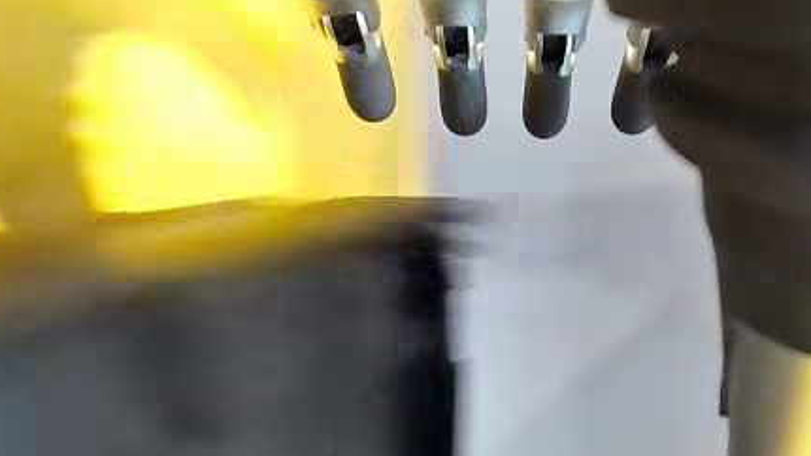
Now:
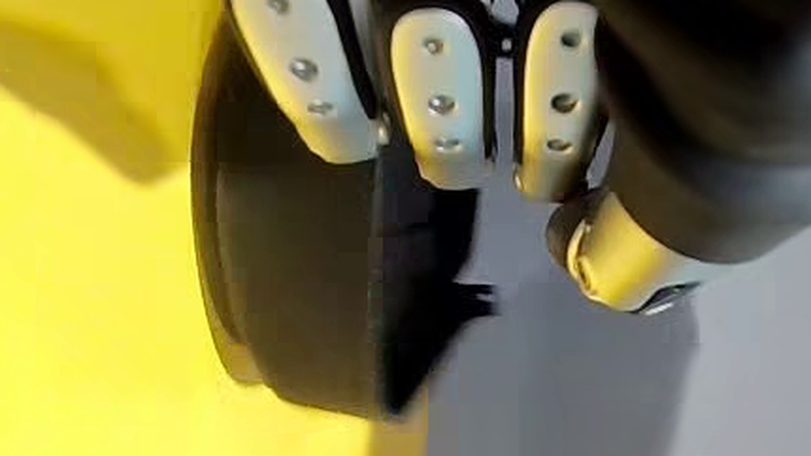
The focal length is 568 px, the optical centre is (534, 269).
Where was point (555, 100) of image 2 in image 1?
moved
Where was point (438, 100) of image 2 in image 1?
moved
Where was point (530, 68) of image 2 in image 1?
moved
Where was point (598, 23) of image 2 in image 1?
moved
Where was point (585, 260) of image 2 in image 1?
moved
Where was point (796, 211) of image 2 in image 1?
moved
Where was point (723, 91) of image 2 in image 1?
on the gripper
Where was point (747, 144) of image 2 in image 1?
on the gripper
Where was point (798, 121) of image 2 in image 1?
on the gripper
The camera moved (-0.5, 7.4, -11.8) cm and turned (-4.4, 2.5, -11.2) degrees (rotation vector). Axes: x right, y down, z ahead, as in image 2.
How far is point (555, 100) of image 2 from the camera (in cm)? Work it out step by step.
Same point in image 1: it moved, so can't triangulate
Estimated depth ≈ 9.8 cm
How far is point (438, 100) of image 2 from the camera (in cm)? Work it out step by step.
Same point in image 1: it moved, so can't triangulate
Estimated depth ≈ 9.9 cm
